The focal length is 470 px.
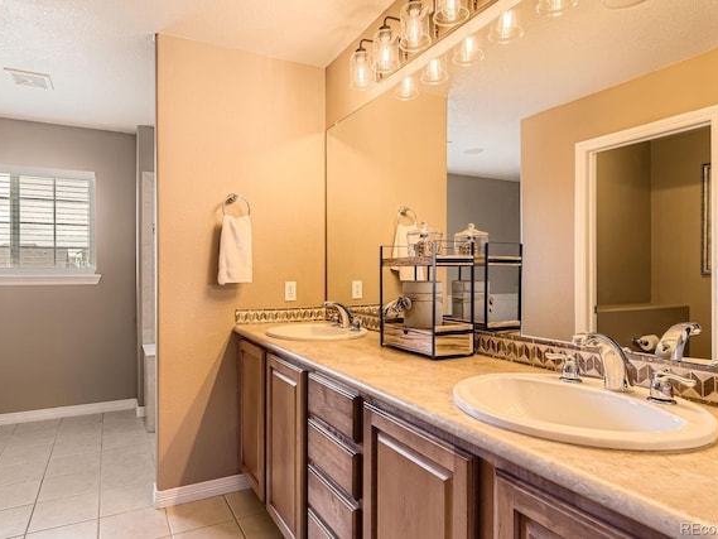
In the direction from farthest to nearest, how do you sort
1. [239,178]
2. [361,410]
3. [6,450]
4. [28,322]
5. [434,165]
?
[28,322], [6,450], [239,178], [434,165], [361,410]

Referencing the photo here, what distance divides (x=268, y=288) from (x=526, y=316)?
150 cm

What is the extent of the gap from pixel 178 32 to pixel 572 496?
254 cm

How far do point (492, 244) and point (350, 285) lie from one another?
3.46 ft

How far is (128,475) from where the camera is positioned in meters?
2.68

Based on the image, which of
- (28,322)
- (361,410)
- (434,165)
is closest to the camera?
(361,410)

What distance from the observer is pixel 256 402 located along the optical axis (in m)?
2.17

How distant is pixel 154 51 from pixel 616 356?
2578 mm

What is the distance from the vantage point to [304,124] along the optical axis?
272 cm

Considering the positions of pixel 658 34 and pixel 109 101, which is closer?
pixel 658 34

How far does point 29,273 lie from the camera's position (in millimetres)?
3649

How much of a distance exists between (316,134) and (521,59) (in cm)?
145

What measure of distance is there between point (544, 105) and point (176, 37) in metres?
1.88

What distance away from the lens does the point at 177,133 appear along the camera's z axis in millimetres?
2373

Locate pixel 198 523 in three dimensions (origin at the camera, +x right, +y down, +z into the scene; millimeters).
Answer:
(-750, 1187, 2180)

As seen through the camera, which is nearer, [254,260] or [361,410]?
[361,410]

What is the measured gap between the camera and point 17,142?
3530 millimetres

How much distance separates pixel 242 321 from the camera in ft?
8.28

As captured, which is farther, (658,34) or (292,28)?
(292,28)

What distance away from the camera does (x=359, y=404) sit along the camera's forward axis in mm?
1350

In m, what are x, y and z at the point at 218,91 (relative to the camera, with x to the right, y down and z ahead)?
(-0.75, -0.95, 2.48)

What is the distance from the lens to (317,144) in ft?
9.06

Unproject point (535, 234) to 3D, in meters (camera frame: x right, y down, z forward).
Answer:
(0.57, -0.11, 1.51)
